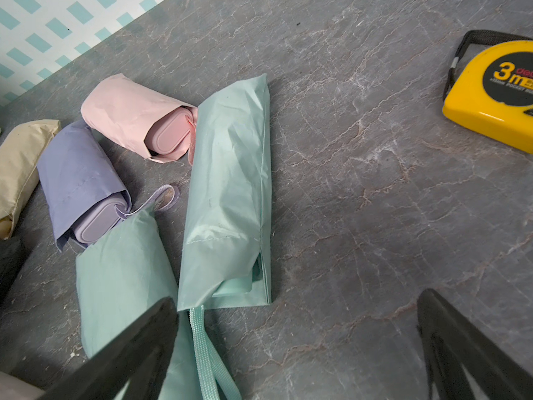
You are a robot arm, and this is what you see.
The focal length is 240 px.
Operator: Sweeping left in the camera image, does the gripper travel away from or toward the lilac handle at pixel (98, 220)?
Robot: toward
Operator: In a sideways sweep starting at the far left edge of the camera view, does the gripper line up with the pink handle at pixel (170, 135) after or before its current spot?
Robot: before
